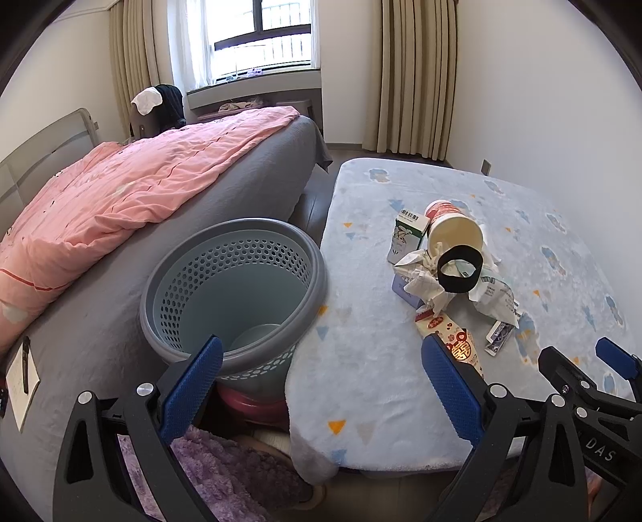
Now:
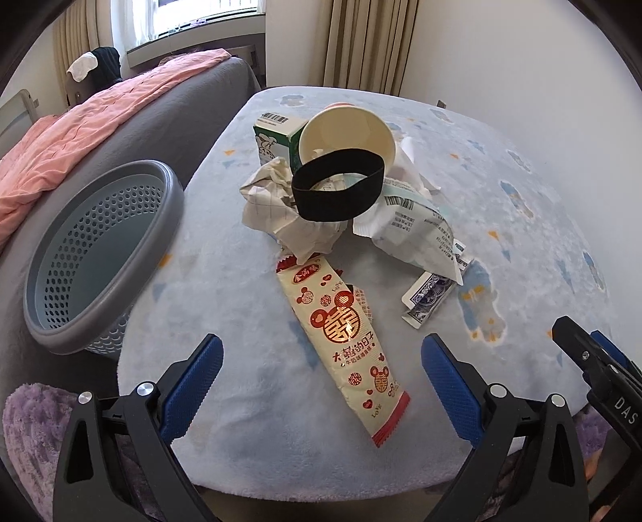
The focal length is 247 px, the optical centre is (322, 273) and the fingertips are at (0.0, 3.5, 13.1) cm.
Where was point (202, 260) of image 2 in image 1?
[355, 312]
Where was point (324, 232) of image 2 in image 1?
[448, 298]
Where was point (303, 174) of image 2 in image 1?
[440, 262]
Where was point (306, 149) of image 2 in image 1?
[433, 241]
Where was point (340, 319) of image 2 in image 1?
[460, 347]
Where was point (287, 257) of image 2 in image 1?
[423, 312]
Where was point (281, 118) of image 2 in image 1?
[413, 216]
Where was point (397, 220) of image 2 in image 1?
[487, 291]
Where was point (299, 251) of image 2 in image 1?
[437, 309]
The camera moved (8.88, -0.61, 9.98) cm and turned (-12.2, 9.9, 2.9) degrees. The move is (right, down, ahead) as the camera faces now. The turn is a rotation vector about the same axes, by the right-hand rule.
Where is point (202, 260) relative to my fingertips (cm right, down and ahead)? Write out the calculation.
Match in image 1: (355, 312)
Lens distortion: too large to triangulate
Depth ≈ 18.7 cm
Right of the camera ≈ -9.9 cm
Down from the camera ≈ -1.1 cm
Offset = (right, down, depth) - fingertips = (-9.9, -1.1, 18.7) - (0.0, 3.5, 13.1) = (-9.9, -4.6, 5.6) cm
Between the fingers? no
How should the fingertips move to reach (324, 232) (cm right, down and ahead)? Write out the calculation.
Match in image 1: (448, 298)
Lens distortion: too large to triangulate
Depth ≈ 14.9 cm
Right of the camera = (x - centre x) * depth / focal length = (324 - 322) * 14.9 / 247 = 0.1 cm
Down from the camera = (y - centre y) * depth / focal length = (232 - 273) * 14.9 / 247 = -2.5 cm
Offset = (right, down, depth) - fingertips = (0.1, -2.5, 14.9) - (0.0, 3.5, 13.1) = (0.1, -6.0, 1.8) cm
Between the fingers? no
